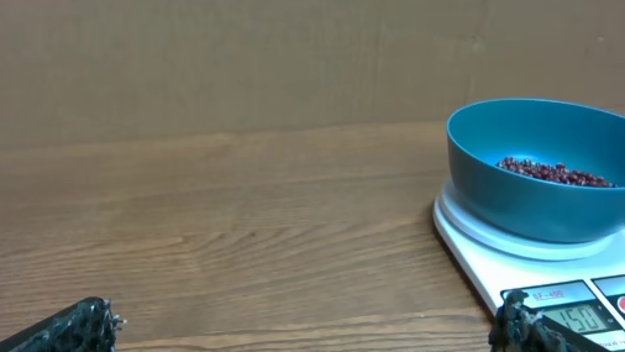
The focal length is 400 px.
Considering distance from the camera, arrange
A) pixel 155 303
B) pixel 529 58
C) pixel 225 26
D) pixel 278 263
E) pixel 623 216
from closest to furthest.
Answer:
1. pixel 623 216
2. pixel 155 303
3. pixel 278 263
4. pixel 225 26
5. pixel 529 58

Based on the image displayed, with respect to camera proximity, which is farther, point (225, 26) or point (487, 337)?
point (225, 26)

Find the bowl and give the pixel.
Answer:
(561,184)

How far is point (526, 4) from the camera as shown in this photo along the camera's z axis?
57.1cm

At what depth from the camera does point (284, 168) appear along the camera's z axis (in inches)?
20.24

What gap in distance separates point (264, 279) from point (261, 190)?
14.5cm

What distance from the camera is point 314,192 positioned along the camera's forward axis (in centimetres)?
46.4

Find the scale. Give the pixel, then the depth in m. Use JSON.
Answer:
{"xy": [604, 314], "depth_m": 0.280}

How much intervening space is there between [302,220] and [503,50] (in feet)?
1.38

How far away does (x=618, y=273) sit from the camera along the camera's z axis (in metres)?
0.31

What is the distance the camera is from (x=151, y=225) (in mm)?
416

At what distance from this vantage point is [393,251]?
37.0 centimetres

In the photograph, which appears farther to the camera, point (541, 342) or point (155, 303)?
point (155, 303)

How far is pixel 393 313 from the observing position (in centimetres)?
30.9

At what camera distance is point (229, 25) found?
0.55 metres

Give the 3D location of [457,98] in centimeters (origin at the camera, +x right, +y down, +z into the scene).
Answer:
(22.8, -12.2, 63.3)

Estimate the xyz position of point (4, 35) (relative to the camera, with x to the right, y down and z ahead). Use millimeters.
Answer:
(-407, -186, 522)

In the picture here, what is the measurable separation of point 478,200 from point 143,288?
0.29m

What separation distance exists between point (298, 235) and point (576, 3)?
0.53 metres
